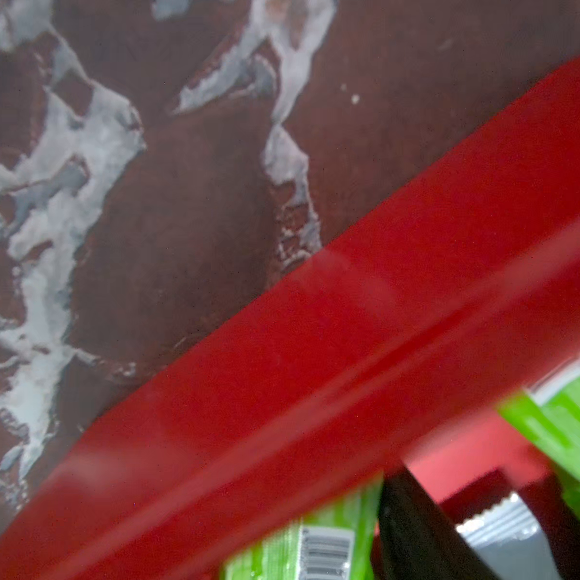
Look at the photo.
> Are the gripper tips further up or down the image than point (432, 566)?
up
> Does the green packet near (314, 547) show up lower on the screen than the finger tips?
yes
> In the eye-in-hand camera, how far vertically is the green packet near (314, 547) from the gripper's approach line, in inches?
down: 0.4in
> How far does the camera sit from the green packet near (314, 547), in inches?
3.4in
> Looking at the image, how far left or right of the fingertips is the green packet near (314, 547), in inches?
right: 0.3in
